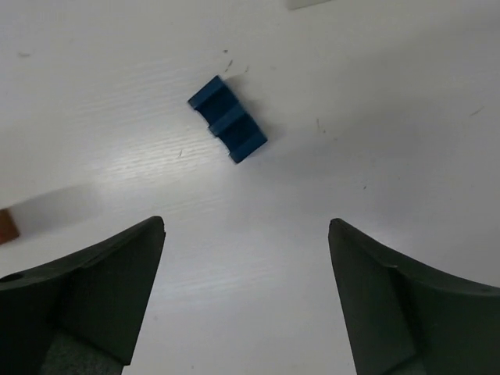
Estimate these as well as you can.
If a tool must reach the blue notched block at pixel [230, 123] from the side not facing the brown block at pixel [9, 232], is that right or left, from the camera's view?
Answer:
right
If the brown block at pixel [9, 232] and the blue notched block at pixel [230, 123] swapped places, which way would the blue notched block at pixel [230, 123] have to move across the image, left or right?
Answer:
left
